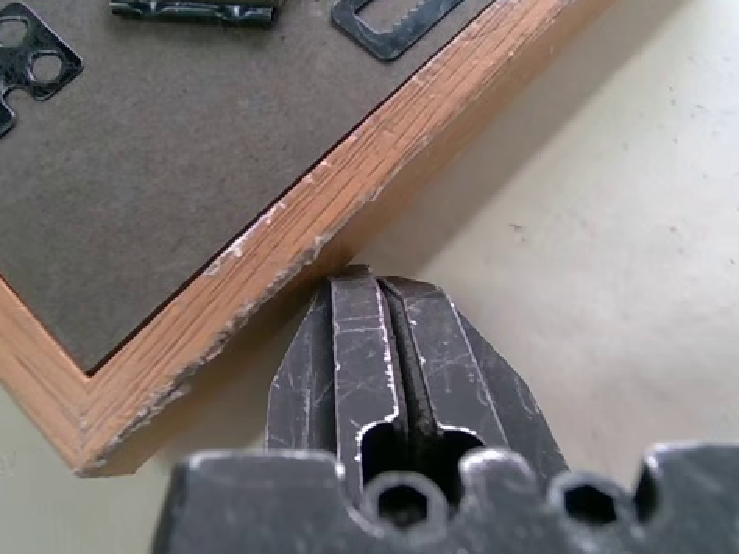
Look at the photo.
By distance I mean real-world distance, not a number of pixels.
Going straight from pixel x=362, y=326 to pixel x=602, y=209 covers 6.5 centimetres.
Pixel x=602, y=209 appears at a camera distance of 11.9 centimetres.
The distance between the lens and pixel x=495, y=184 is 12.1 centimetres.
Of pixel x=323, y=222 and pixel x=543, y=294, the lower depth value goes to pixel x=323, y=222.
In the comparison between pixel x=267, y=64 and pixel x=438, y=188, the closer to the camera is pixel x=267, y=64.
